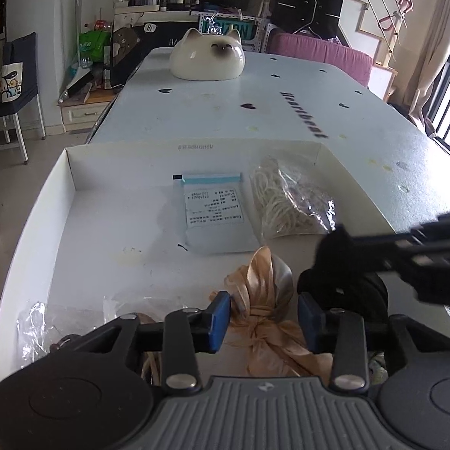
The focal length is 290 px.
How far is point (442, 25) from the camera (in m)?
1.858
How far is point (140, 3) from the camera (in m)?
1.297
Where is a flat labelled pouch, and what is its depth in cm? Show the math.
Location: (214, 213)
Edges: (185, 215), (244, 211)
Size in pixels = sqrt((244 - 185)^2 + (215 - 211)^2) = 59 px
True size: about 5.3 cm
Depth = focal length * true size / size in pixels = 290 * 5.3 / 59 = 26.1 cm
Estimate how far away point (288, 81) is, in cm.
66.4
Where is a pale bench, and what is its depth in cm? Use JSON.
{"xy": [304, 106], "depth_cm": 54.2}
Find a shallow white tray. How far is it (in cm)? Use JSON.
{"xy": [71, 167], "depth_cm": 22.9}
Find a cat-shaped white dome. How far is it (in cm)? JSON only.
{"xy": [209, 55], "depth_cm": 52.4}
